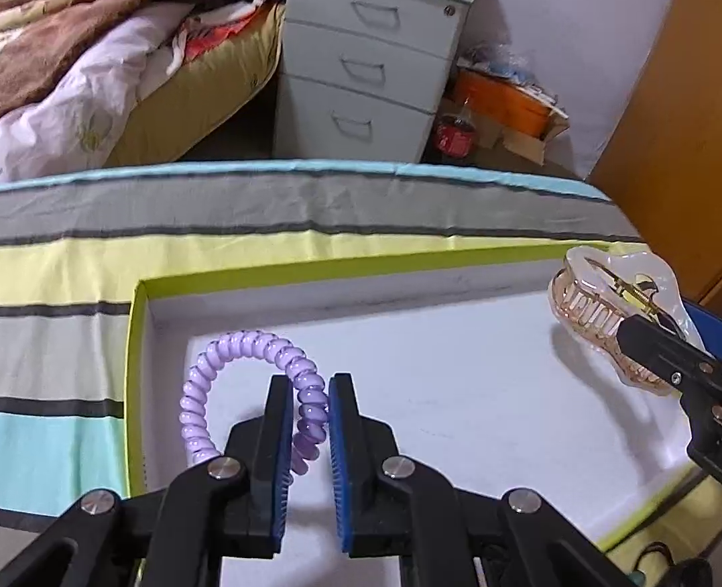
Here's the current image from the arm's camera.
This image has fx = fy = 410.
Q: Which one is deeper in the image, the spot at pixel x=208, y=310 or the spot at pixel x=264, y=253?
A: the spot at pixel x=264, y=253
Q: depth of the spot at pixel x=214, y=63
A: approximately 65.8 cm
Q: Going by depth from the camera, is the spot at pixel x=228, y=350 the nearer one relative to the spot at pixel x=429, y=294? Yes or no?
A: yes
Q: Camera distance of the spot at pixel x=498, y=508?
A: approximately 7.0 cm
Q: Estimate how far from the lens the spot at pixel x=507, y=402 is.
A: approximately 18.8 cm
